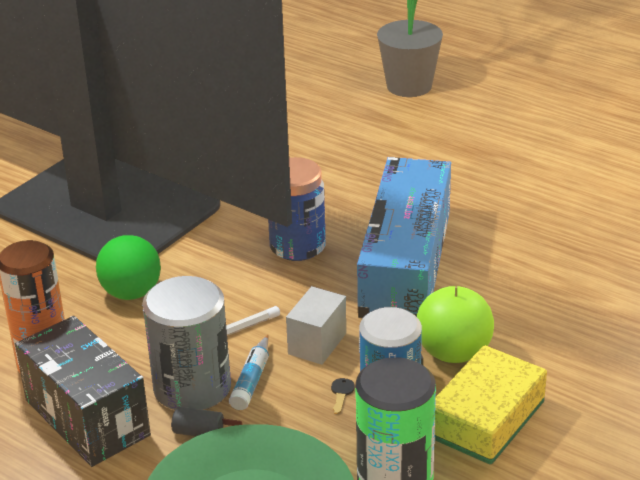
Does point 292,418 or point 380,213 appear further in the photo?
point 380,213

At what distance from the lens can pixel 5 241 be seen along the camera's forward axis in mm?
1530

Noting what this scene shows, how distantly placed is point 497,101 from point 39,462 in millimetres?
798

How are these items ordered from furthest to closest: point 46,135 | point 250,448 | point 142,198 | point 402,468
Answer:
point 46,135, point 142,198, point 250,448, point 402,468

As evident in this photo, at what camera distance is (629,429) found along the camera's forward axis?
4.123ft

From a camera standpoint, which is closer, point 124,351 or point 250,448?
point 250,448

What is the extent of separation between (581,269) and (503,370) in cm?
23.6

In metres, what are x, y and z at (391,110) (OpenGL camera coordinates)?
(0.090, 0.164, -1.746)

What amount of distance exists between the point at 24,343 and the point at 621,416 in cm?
55.3

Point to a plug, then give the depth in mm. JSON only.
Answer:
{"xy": [198, 421], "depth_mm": 1251}

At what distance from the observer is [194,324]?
1229 mm

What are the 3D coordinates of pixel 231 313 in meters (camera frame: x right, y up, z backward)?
(-0.090, -0.075, -1.413)

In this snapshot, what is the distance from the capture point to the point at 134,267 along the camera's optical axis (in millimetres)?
1394

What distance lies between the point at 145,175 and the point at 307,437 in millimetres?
501

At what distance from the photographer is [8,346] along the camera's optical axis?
1378mm

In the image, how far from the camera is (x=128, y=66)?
4.687ft

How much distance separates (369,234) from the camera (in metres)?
1.403

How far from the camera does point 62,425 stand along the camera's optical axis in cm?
125.3

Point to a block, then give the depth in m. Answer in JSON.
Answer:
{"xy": [316, 325], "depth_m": 1.318}
